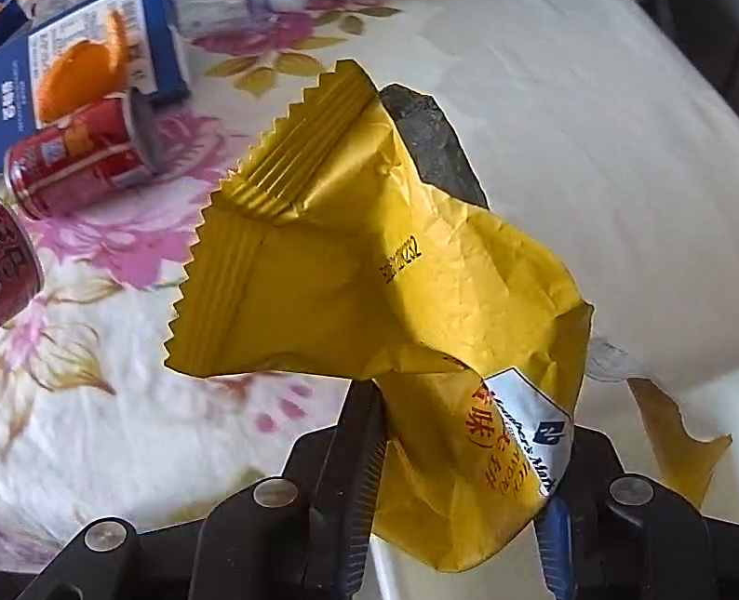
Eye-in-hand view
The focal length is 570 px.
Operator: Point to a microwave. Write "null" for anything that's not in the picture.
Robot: null
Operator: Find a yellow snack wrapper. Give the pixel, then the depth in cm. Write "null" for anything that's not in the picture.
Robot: (x=395, y=273), 10.5 cm
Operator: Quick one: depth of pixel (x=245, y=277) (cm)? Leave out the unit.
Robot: 10.4
